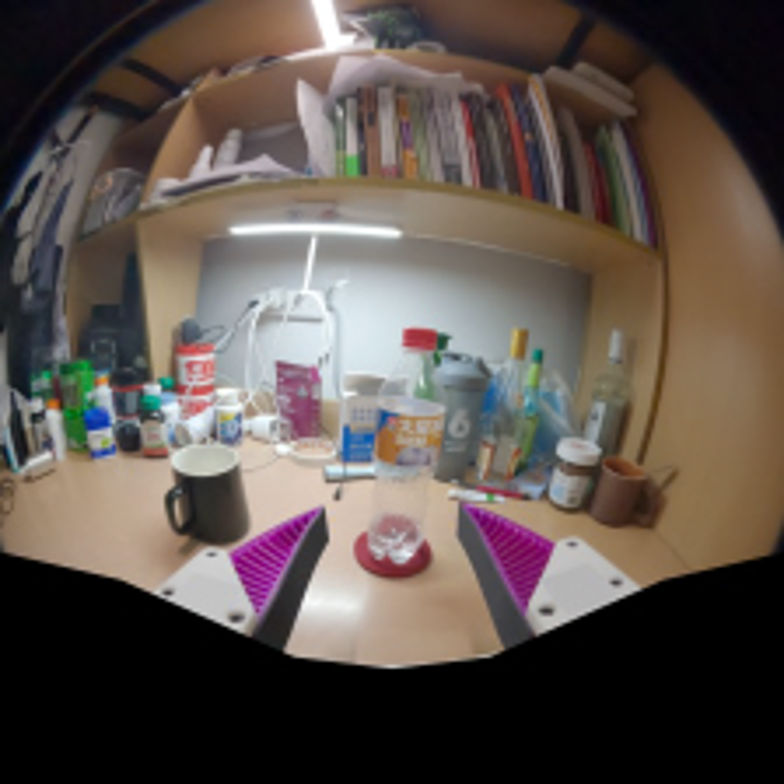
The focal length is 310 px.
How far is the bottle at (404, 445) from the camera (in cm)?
23.1
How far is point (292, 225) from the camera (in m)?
0.439
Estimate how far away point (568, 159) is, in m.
0.338
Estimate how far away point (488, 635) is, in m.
0.209
